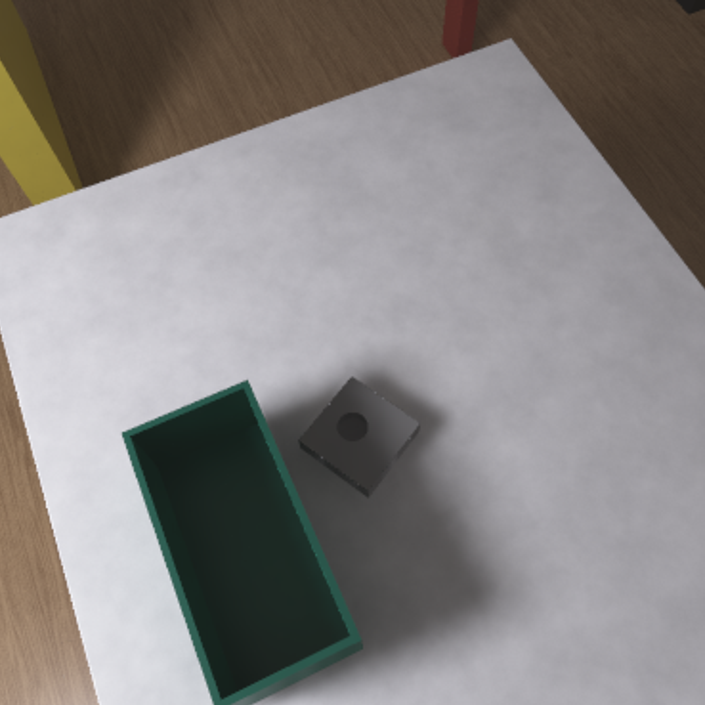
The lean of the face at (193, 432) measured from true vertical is 0 degrees.
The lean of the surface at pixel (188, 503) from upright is 90 degrees.
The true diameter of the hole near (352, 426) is 36 millimetres.
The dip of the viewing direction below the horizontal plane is 64 degrees.
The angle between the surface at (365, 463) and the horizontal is 0 degrees.
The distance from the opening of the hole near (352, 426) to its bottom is 18 millimetres.
